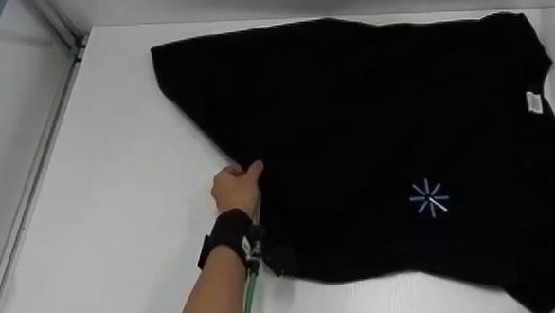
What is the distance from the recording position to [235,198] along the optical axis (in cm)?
63.2

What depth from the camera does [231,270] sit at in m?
0.53

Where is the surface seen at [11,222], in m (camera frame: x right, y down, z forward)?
(-0.413, 0.099, 0.819)

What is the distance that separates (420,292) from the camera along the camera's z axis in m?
0.64

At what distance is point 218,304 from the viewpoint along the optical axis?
0.47 meters

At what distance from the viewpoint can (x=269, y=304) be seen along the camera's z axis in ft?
2.19

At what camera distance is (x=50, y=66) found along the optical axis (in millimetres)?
908

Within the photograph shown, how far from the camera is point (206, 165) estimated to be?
2.462ft

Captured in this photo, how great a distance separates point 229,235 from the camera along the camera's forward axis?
0.57m

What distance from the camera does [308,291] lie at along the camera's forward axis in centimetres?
66.6
